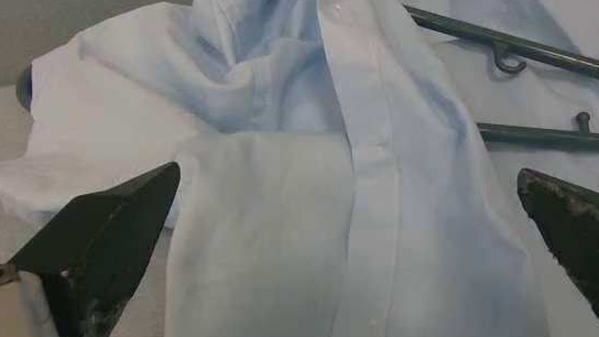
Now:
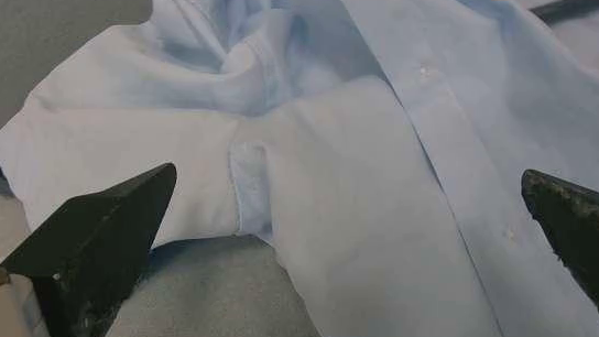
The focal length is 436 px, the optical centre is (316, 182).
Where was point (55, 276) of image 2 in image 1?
on the gripper
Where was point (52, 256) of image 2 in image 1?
on the gripper
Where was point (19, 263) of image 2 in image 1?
on the gripper
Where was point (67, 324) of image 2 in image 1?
on the gripper
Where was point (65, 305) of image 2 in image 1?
on the gripper
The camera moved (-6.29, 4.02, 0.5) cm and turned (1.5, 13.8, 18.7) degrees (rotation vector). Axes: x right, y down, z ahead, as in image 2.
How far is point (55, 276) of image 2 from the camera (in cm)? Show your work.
Match in image 1: it moves with the camera, so can't triangulate
Depth ≈ 7.3 cm
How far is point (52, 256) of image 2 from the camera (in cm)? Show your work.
Match in image 1: it moves with the camera, so can't triangulate
Depth ≈ 7.7 cm
